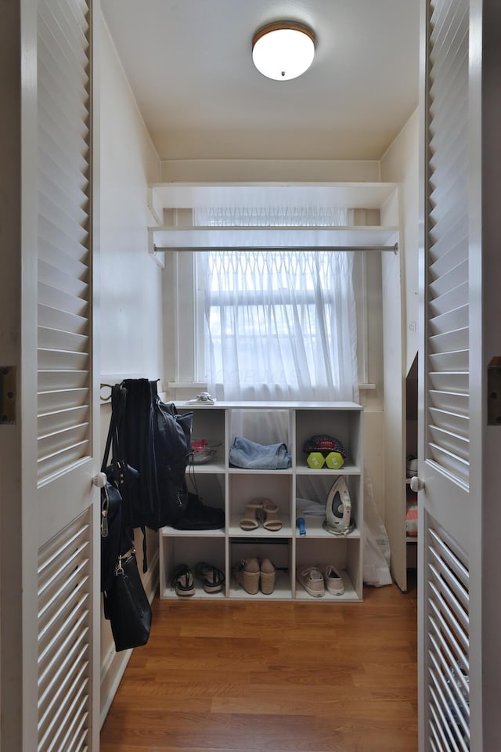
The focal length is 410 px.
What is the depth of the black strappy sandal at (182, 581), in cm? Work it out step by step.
Edge pixels: (183, 564), (183, 597)
True size parallel to the image plane ≈ 18.1 cm
Apparent size = 597 - 564 = 33 px
Distance from the camera = focal length × true size / apparent size = 410 × 18.1 / 33 = 224.9 cm
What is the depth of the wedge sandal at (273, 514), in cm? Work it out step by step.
Edge pixels: (270, 501), (271, 532)
True size parallel to the image plane ≈ 17.6 cm
Apparent size = √((271 - 270)² + (532 - 501)²) = 31 px
Distance from the camera = focal length × true size / apparent size = 410 × 17.6 / 31 = 232.8 cm
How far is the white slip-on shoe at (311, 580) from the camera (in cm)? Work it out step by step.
Edge pixels: (311, 565), (311, 597)
True size parallel to the image plane ≈ 17.5 cm
Apparent size = 597 - 565 = 32 px
Distance from the camera = focal length × true size / apparent size = 410 × 17.5 / 32 = 224.2 cm
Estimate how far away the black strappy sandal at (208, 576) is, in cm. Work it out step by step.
Edge pixels: (210, 564), (210, 594)
True size parallel to the image plane ≈ 17.2 cm
Apparent size = 594 - 564 = 30 px
Distance from the camera = focal length × true size / apparent size = 410 × 17.2 / 30 = 235.1 cm
